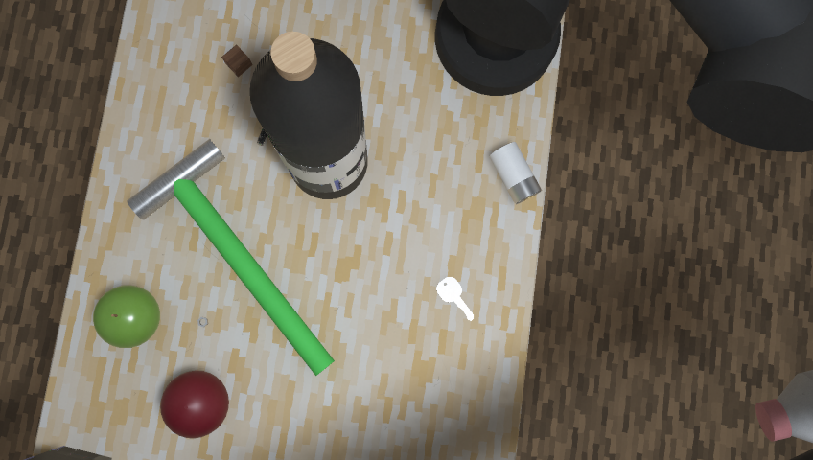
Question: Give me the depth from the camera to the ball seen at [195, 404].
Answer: 69.1 centimeters

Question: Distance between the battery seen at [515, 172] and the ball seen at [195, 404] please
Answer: 40.3 centimeters

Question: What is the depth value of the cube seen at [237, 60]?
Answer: 78.8 centimeters

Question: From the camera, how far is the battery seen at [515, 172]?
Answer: 76.8 centimeters

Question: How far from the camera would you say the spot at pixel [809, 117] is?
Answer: 49.7 centimeters

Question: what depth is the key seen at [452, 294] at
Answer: 77.7 centimeters

